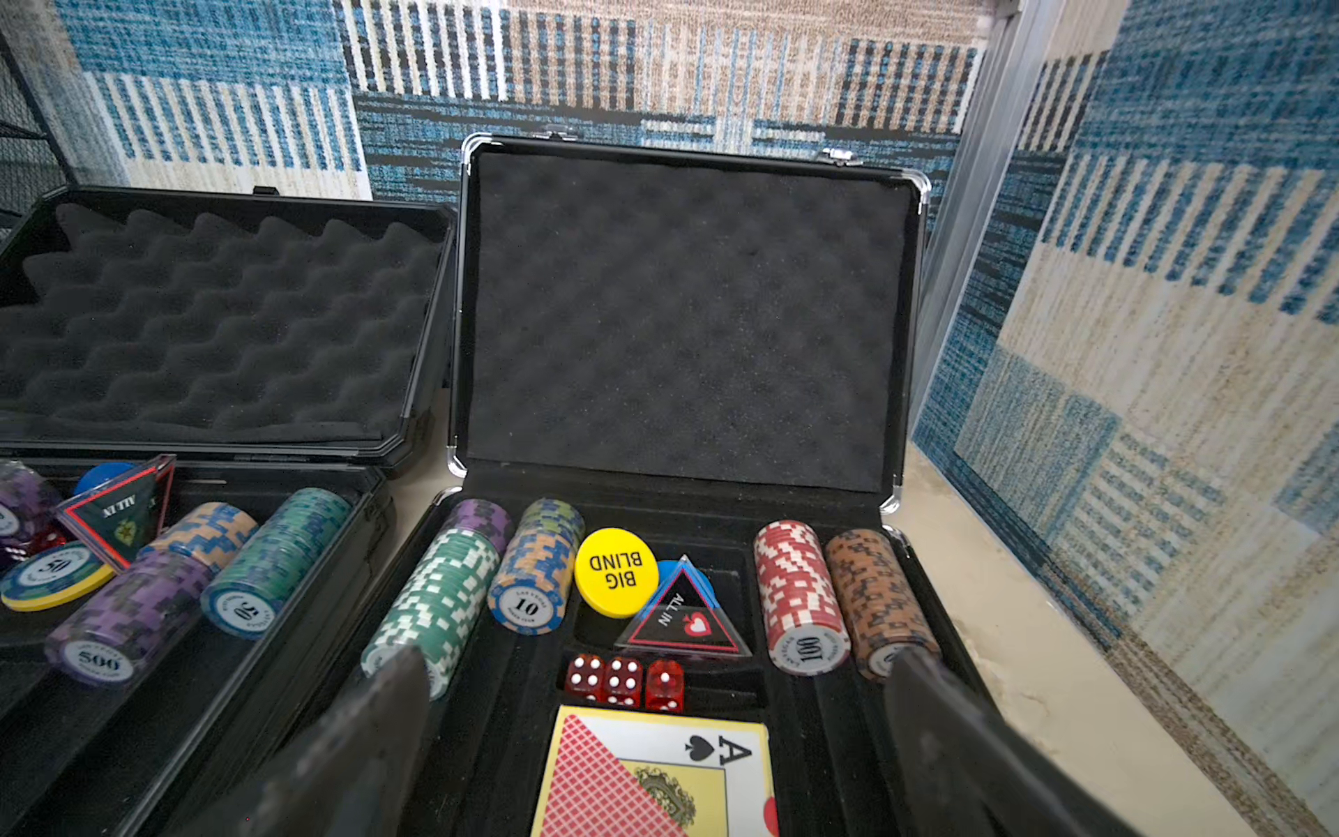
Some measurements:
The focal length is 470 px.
Ranking the yellow button near (616, 572) and the silver-cornered poker set case near (689, 327) by depth, the farther comes out as the silver-cornered poker set case.
For the yellow button near (616, 572), the width is 4.8 cm.
Comparing the triangular marker near (681, 616) with the playing card near (651, 775), the nearer to the camera is the playing card.
